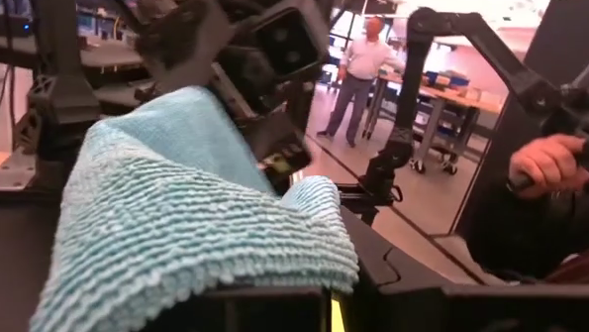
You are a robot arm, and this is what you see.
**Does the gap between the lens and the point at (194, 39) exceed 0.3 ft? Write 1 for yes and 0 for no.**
1

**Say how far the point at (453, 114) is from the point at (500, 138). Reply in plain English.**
Roughly 5.6 ft.

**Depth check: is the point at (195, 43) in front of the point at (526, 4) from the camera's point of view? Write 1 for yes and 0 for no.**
1

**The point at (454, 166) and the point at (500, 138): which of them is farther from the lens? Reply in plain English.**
The point at (454, 166) is farther.

